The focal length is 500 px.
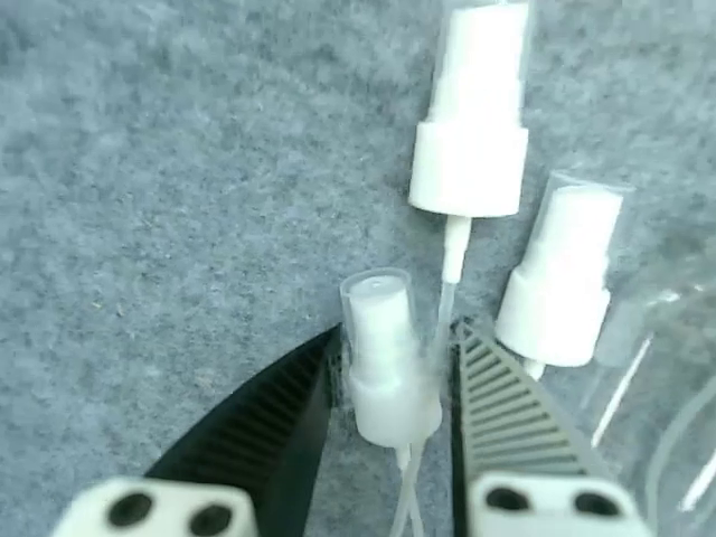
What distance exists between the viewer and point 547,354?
0.371 feet

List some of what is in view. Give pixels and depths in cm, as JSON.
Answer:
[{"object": "carpet", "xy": [134, 169], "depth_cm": 12.1}]

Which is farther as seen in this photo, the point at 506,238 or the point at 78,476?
the point at 78,476

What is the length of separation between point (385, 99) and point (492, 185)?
32 millimetres

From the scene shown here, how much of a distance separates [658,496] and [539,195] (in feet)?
0.35

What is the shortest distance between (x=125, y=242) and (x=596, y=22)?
0.12 m

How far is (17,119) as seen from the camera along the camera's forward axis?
0.384 ft

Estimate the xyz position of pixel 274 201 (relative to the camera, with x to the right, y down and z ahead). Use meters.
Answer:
(-0.020, -0.016, 0.122)

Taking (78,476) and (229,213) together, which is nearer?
(229,213)

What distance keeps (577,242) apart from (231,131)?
0.08 m

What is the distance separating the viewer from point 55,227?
5.04 inches

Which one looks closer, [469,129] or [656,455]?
[469,129]

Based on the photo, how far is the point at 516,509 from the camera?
75 millimetres

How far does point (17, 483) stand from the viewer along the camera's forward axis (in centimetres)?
16.8

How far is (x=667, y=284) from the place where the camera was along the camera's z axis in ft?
0.41

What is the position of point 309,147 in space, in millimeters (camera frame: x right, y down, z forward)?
(-11, -28, 116)

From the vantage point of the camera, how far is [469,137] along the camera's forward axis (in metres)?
0.10

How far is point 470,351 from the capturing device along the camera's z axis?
4.61 inches
